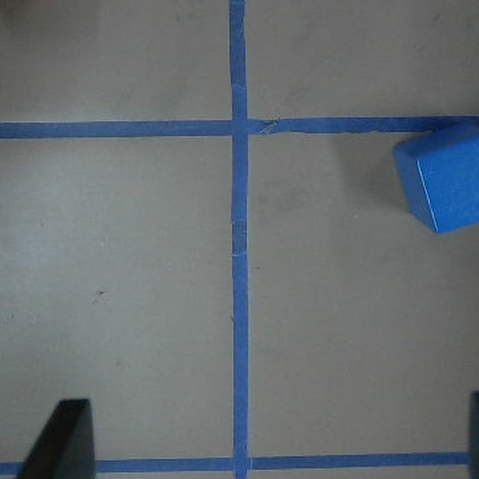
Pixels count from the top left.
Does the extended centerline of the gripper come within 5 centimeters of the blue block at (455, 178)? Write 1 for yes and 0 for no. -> 0
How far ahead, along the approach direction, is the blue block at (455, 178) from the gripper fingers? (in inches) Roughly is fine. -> That'd be 8 inches.
